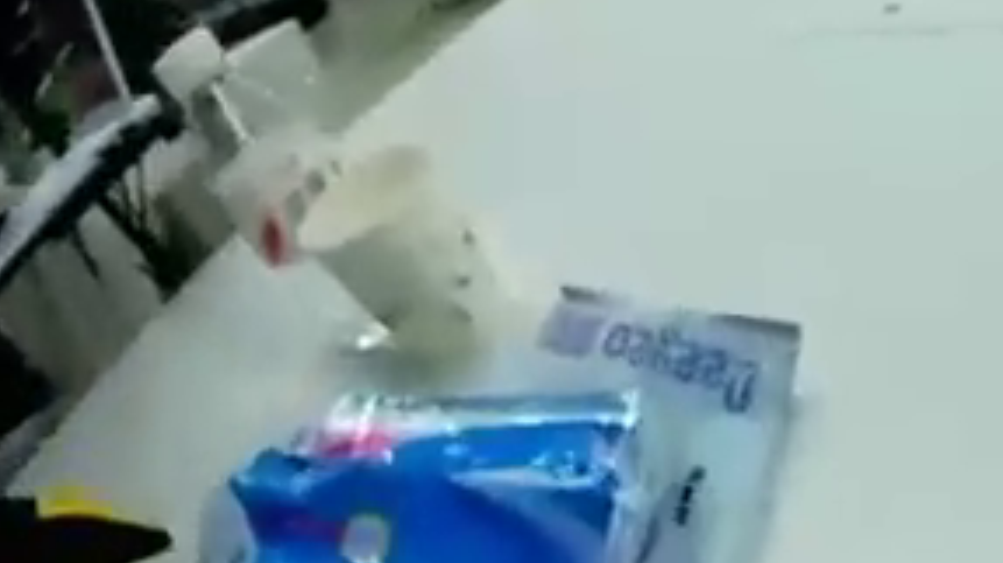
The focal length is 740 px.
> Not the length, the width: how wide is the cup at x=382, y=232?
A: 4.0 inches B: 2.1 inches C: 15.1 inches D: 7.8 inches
B
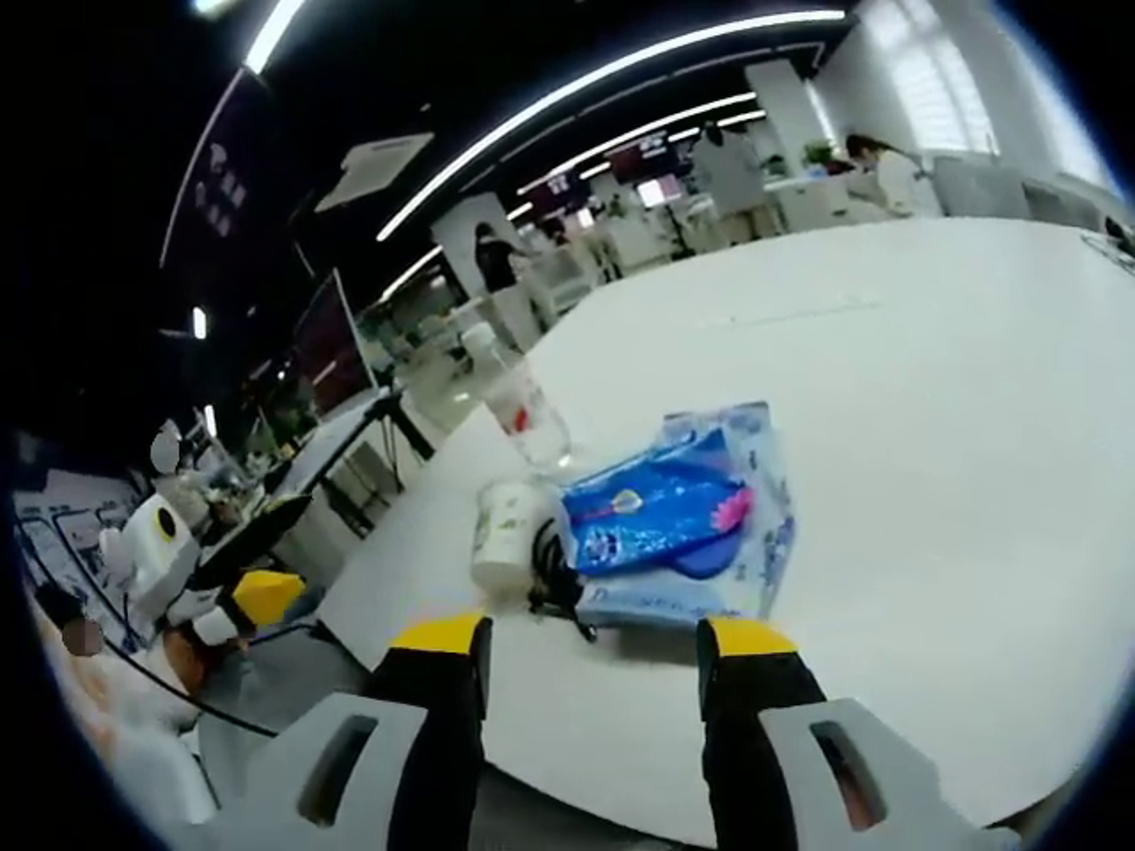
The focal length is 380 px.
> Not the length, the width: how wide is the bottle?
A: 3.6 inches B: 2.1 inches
B
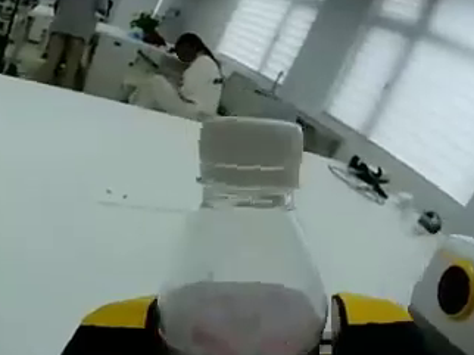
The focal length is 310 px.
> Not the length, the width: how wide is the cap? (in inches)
0.8 inches.
